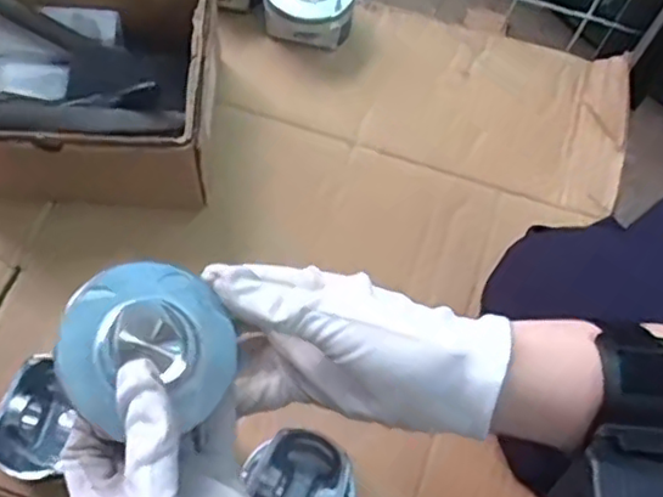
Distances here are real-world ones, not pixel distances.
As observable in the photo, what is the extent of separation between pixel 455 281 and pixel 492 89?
0.178 meters

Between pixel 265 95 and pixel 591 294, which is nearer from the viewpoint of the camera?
pixel 591 294

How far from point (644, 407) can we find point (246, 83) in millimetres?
401

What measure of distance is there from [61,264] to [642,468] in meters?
0.418

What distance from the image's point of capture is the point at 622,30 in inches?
24.05

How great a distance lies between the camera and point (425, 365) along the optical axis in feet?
1.046

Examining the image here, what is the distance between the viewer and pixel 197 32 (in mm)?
508

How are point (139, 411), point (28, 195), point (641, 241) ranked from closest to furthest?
1. point (139, 411)
2. point (641, 241)
3. point (28, 195)

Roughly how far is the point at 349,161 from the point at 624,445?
0.325m

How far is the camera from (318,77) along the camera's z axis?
2.029ft

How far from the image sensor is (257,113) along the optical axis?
0.598m

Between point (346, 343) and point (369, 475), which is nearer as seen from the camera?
point (346, 343)

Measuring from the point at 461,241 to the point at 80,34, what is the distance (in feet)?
1.085

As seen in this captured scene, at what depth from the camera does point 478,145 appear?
23.73 inches

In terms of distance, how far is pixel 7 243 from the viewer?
0.543m

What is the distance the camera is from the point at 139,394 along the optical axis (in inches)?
11.21

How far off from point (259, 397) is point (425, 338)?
10.7 cm

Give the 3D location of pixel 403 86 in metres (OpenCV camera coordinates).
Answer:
(0.059, -0.134, 0.614)

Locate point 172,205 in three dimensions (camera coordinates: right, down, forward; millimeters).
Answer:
(-124, -33, 559)

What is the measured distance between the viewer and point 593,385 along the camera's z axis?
328mm

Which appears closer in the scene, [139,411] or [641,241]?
[139,411]

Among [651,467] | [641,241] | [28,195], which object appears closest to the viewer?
[651,467]

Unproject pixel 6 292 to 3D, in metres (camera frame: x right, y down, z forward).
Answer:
(-0.239, 0.032, 0.522)
